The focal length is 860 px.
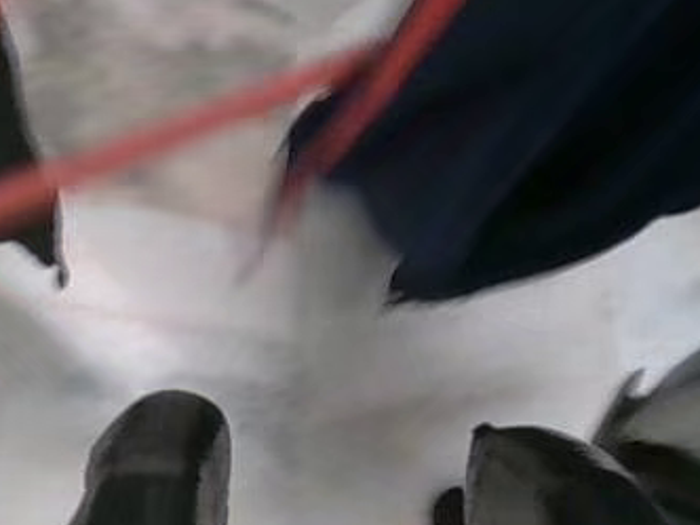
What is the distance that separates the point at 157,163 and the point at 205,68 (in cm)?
13.4

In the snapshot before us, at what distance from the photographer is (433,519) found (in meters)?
0.77

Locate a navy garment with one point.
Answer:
(646, 81)

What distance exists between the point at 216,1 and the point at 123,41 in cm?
12.1

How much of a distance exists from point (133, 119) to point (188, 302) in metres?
0.22

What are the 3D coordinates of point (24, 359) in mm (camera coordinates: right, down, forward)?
(-305, 91, 772)

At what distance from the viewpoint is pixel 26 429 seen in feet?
2.43

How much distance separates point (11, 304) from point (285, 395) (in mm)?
279

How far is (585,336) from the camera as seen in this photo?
0.90 meters

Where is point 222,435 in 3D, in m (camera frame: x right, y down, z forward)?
(-0.014, 0.019, 0.090)

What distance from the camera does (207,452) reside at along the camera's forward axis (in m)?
0.08

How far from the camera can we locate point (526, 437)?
0.09 m

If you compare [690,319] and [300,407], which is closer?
[300,407]

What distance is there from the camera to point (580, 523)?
7.3 centimetres

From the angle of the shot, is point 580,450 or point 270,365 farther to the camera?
point 270,365

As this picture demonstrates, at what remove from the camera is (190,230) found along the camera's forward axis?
2.850 ft

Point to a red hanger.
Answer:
[201, 119]

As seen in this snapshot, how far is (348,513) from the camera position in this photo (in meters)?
0.76

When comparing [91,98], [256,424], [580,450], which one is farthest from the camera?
[91,98]
